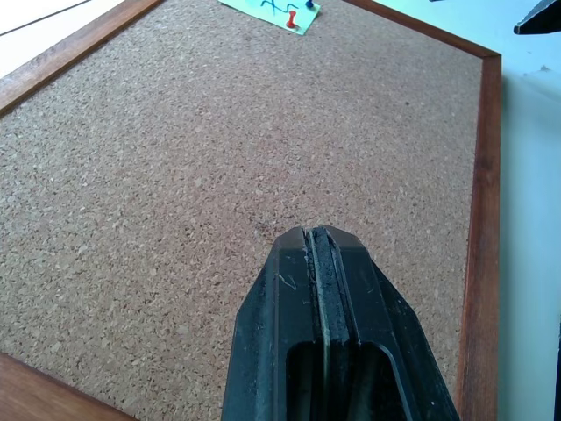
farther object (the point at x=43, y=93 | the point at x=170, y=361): the point at x=43, y=93
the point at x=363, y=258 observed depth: 7.4 cm
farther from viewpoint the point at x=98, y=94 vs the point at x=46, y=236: the point at x=98, y=94
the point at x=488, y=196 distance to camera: 21.4 cm
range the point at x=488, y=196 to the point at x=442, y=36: 16.9 cm
